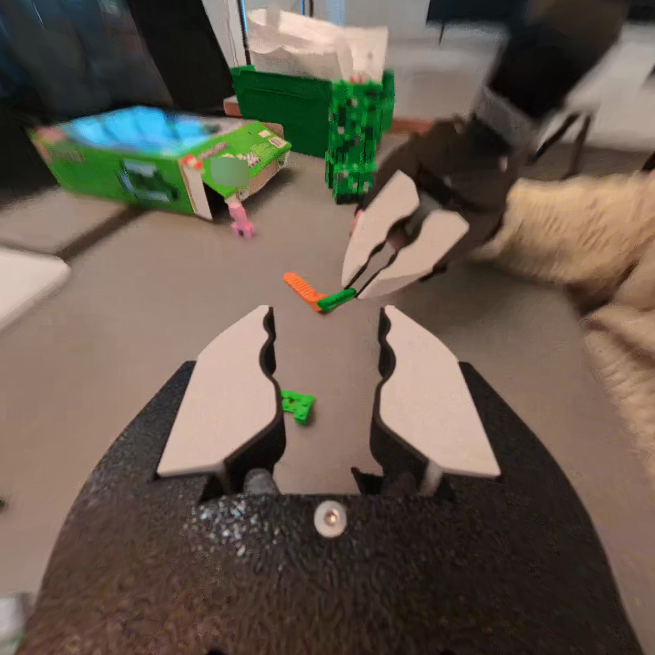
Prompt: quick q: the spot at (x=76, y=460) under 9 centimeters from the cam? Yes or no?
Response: No

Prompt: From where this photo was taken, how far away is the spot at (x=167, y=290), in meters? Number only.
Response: 0.301

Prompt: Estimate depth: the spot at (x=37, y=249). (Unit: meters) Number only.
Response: 0.349

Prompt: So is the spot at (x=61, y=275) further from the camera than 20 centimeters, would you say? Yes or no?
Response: Yes

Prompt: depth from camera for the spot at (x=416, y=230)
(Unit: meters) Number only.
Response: 0.199

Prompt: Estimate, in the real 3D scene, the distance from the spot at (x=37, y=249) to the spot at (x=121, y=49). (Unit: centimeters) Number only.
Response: 381.6

